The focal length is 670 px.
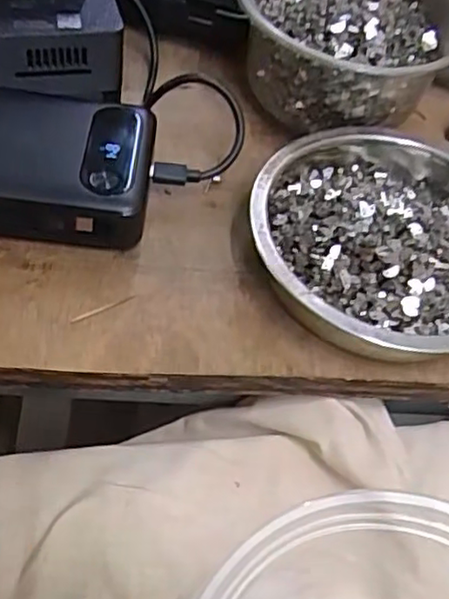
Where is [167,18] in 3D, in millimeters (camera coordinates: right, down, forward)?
(-33, -158, 391)

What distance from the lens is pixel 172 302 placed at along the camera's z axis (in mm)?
282

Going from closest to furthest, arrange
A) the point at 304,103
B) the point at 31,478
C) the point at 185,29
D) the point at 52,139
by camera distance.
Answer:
1. the point at 31,478
2. the point at 52,139
3. the point at 304,103
4. the point at 185,29

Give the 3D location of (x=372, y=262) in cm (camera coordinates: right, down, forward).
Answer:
(5.9, -1.4, 27.0)

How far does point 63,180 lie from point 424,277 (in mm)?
153

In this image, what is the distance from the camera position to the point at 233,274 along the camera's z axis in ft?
0.970

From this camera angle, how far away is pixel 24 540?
239mm

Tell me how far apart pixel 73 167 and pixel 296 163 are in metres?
0.102

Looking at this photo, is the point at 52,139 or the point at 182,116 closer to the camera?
the point at 52,139

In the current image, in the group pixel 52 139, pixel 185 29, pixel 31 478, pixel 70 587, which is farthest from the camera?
pixel 185 29

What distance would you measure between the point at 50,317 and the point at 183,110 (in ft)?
0.492

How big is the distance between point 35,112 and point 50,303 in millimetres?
94

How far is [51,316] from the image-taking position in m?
0.270

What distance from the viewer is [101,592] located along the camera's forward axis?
0.754 feet

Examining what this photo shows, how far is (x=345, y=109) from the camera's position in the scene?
1.063 feet

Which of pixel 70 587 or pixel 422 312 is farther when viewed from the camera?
pixel 422 312

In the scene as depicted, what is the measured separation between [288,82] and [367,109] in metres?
0.039

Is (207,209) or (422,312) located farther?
(207,209)

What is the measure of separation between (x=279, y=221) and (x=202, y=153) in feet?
0.288

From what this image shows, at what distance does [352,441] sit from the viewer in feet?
0.912

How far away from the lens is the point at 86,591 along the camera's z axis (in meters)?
0.230

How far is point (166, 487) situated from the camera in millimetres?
259

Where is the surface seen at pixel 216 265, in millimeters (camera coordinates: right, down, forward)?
(-4, -15, 296)
